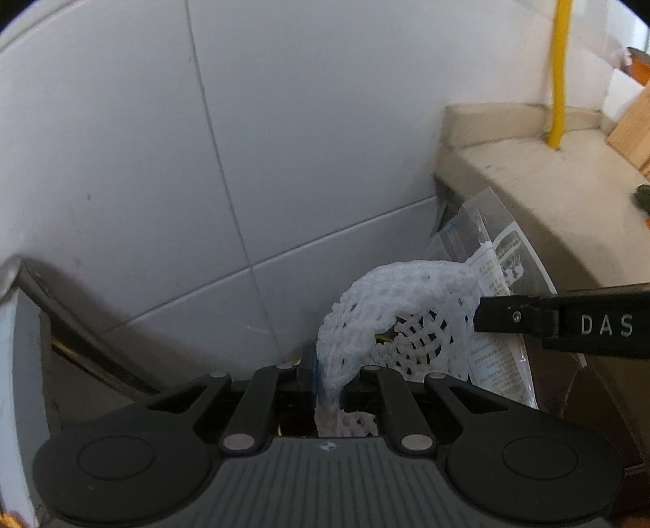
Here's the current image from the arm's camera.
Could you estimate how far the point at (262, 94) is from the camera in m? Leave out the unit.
0.158

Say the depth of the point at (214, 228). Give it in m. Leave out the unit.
0.217

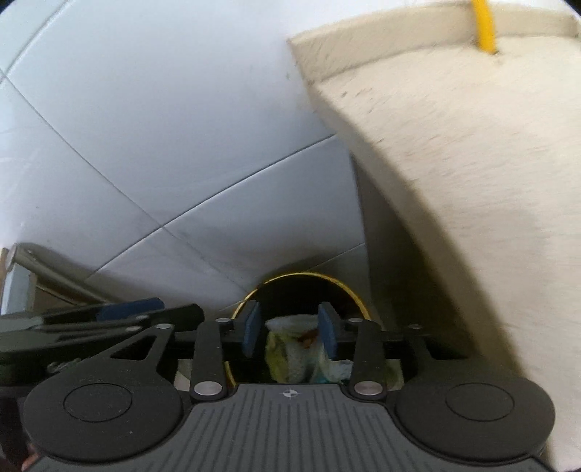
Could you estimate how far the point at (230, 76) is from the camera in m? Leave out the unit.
0.184

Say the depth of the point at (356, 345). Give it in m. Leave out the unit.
0.078

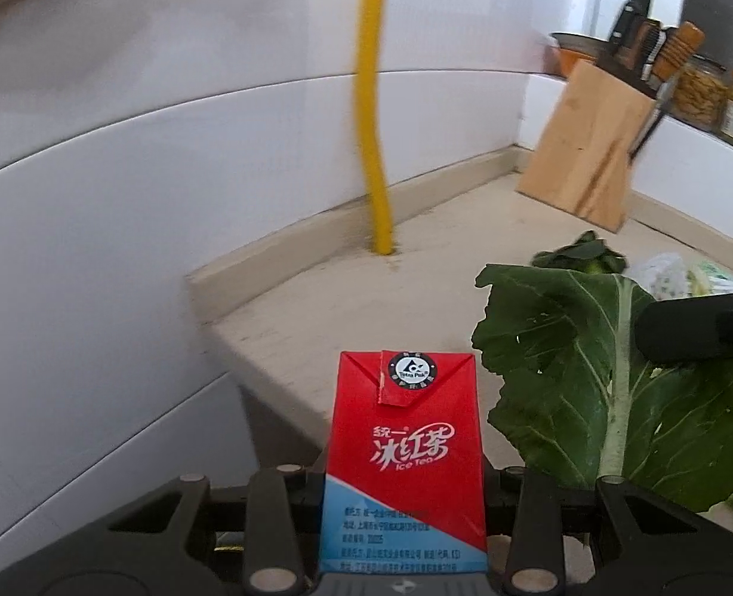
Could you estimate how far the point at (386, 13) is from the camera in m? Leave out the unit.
0.349

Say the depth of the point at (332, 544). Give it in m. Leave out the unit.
0.083

